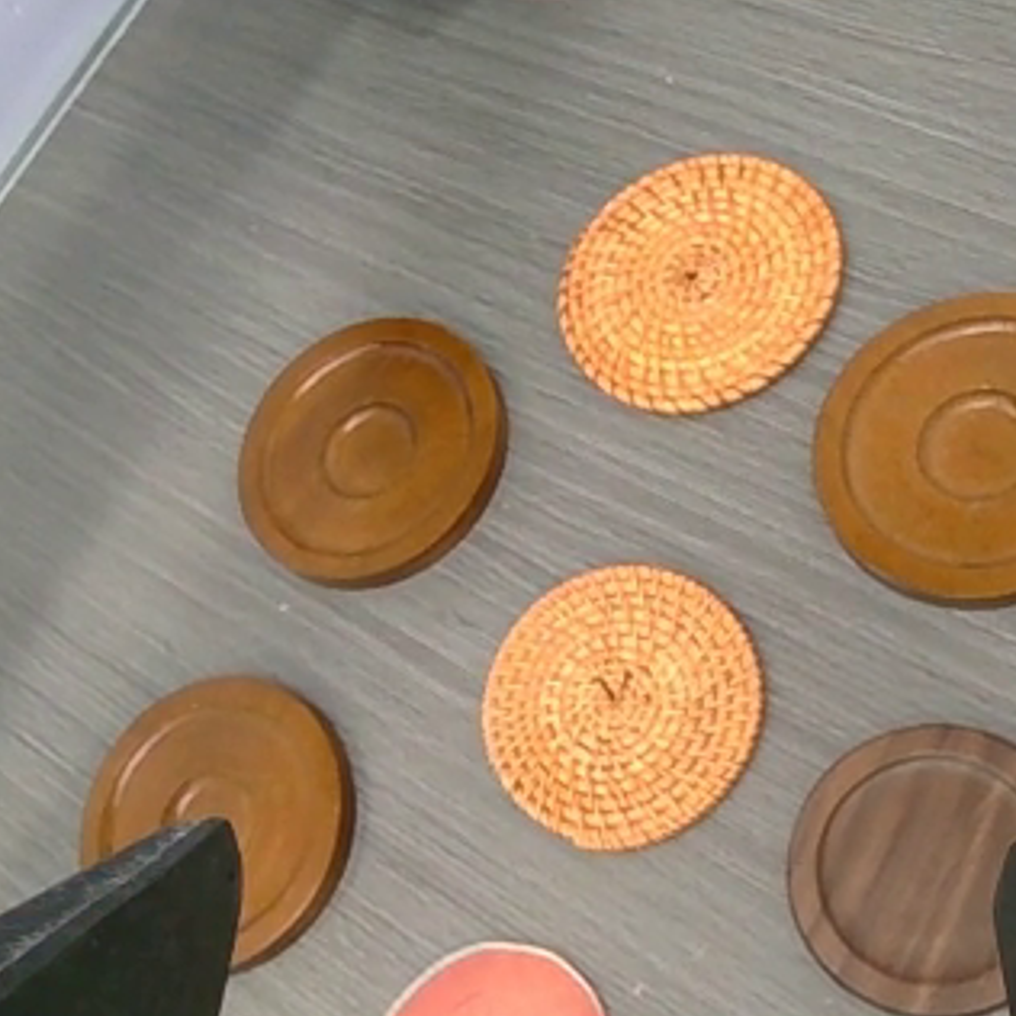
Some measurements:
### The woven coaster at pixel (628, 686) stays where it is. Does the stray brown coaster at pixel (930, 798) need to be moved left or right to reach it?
Left

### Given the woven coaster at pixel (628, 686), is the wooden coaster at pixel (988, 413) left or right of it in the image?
Right

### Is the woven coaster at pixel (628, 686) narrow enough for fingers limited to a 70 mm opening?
No

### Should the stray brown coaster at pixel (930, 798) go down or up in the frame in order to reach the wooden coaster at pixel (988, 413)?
Up

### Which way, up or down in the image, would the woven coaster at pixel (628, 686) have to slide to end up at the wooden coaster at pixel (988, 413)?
Up

